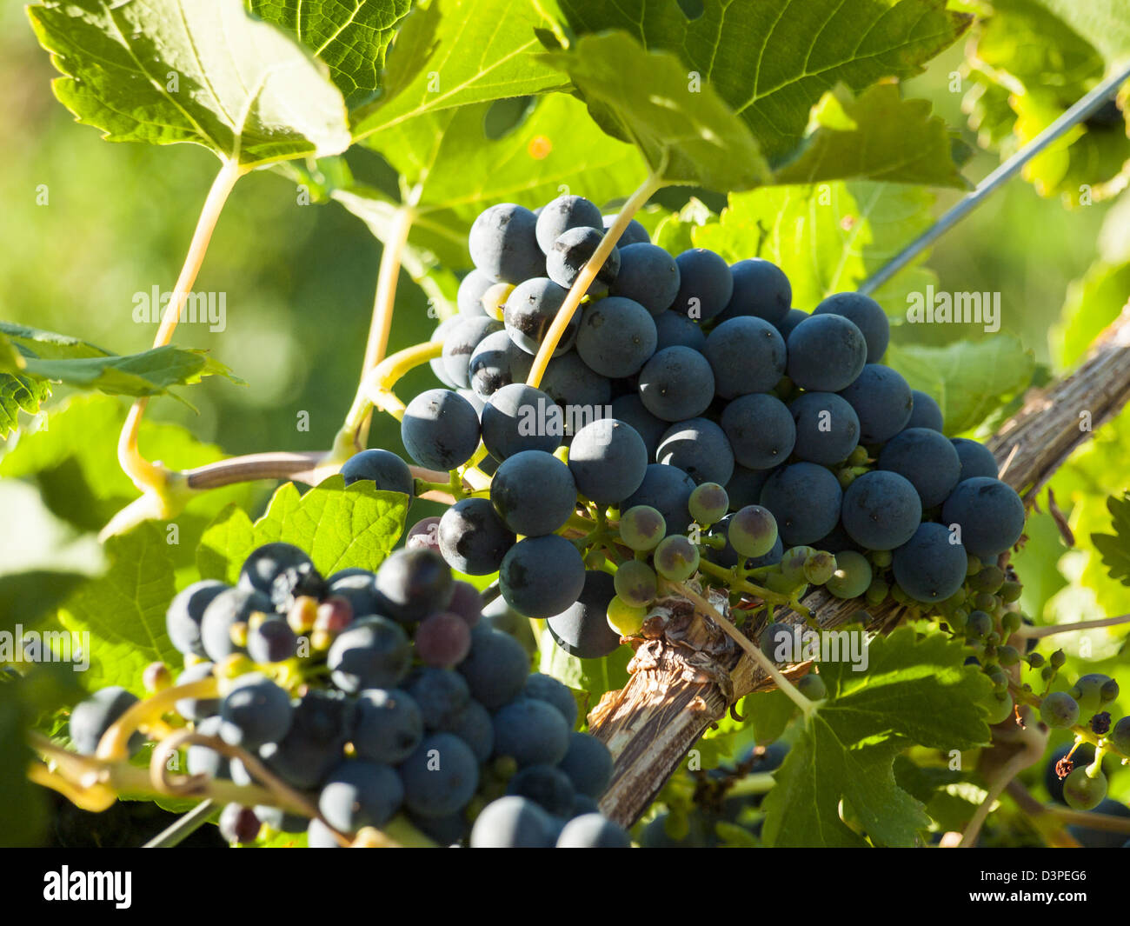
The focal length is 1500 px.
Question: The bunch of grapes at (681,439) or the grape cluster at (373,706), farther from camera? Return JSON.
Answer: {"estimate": "bunch of grapes"}

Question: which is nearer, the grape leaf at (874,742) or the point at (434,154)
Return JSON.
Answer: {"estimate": "grape leaf at (874,742)"}

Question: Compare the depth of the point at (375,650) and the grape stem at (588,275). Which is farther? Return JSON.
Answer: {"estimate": "grape stem at (588,275)"}

